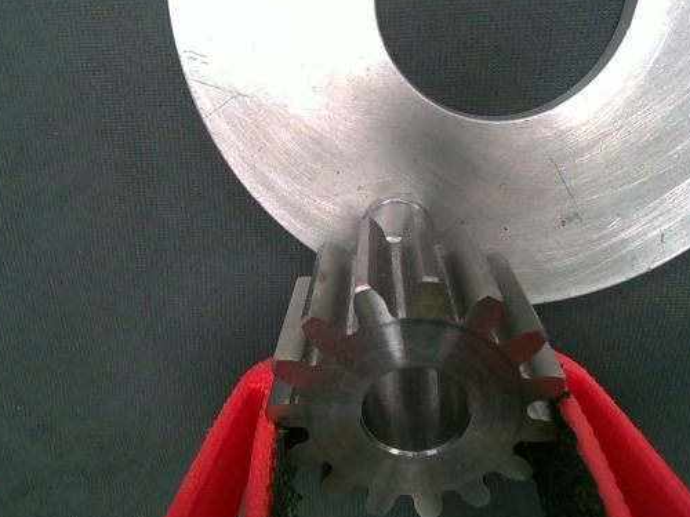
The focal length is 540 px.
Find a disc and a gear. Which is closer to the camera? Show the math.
Disc: at (596, 186), depth: about 11.2 cm
Gear: at (416, 366), depth: about 7.2 cm
Compare the depths: 7.2 < 11.2
Closer to the camera: gear
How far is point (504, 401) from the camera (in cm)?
7.4
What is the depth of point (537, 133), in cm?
11.0
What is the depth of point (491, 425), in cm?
7.5
